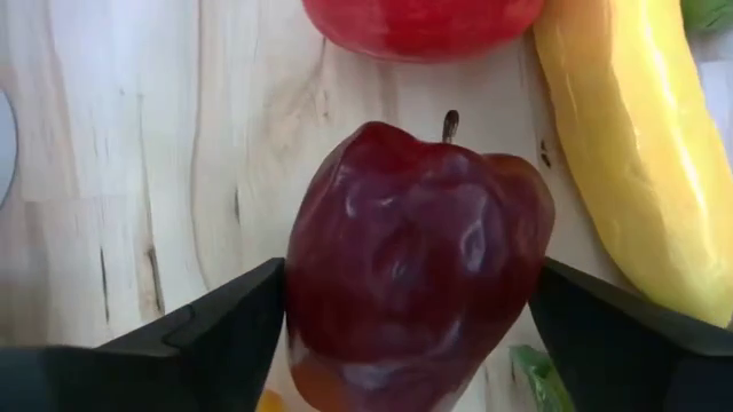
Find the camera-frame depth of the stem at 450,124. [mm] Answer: 137 millimeters.
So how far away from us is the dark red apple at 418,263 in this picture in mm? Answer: 78 millimeters.
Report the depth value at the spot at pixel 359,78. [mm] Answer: 139 millimeters.
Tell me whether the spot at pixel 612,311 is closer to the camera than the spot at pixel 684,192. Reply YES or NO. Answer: YES.
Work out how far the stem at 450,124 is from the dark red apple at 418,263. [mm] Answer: 75 millimeters.
